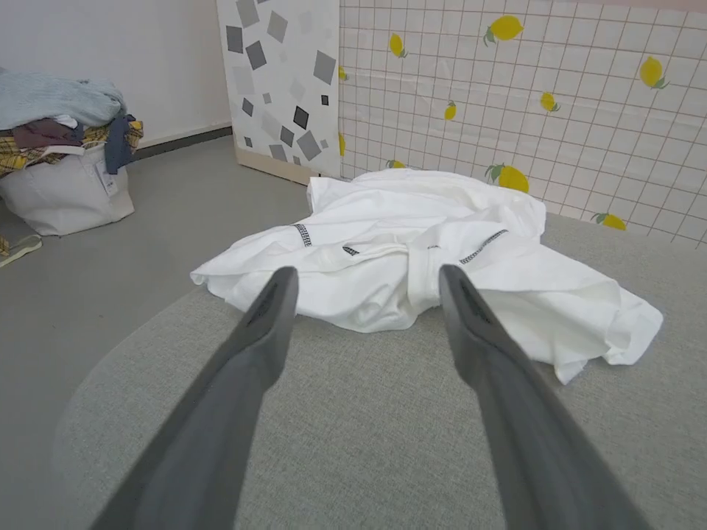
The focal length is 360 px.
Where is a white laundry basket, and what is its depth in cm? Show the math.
Position in the image: (62, 196)
Opposite edges: (53, 146), (75, 231)
Size in pixels = sqrt((75 - 53)**2 + (231 - 146)**2) = 88 px
Actual size ~ 26.8 cm
Distance from the camera = focal length * actual size / size in pixels = 360 * 26.8 / 88 = 109.6 cm
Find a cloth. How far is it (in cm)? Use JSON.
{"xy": [537, 293], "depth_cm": 24.0}
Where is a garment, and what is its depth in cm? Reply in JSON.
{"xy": [23, 98], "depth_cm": 94.9}
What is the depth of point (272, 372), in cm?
8.6
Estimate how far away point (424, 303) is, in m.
0.278
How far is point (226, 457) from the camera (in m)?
0.063
